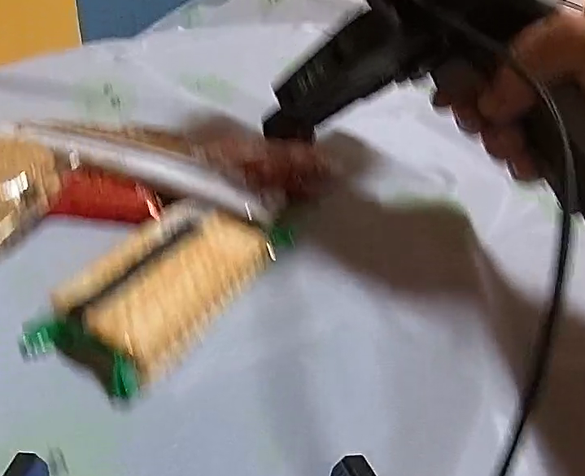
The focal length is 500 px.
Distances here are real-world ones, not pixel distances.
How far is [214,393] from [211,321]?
1.31 inches

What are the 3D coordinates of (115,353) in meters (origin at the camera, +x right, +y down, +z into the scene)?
(-0.058, 0.038, 0.154)

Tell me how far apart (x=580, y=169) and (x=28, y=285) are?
0.233 metres

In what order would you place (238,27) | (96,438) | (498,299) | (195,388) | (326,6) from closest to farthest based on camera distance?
(96,438), (195,388), (498,299), (238,27), (326,6)

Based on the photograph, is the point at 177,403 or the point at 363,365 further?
the point at 363,365

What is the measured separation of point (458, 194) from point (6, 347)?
0.259 metres

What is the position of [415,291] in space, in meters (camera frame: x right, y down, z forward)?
(0.056, 0.023, 0.223)

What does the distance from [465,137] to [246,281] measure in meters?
0.247

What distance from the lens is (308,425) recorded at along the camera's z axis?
0.161 meters

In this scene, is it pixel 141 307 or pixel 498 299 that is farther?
pixel 498 299

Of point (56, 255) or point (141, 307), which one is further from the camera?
point (56, 255)

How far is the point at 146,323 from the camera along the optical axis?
6.37 inches

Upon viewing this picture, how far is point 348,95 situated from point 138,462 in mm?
165

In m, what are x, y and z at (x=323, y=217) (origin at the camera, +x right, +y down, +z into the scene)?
(0.016, -0.010, 0.255)

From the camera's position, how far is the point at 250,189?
9.22 inches

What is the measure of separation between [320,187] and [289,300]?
0.092 metres

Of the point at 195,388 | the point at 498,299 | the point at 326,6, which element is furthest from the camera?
the point at 326,6

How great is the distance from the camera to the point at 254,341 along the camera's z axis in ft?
0.609

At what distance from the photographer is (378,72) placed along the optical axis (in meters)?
0.196

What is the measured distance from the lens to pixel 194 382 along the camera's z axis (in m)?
0.166

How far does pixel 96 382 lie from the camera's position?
0.159 meters

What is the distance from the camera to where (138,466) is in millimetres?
137

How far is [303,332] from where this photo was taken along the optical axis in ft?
0.633
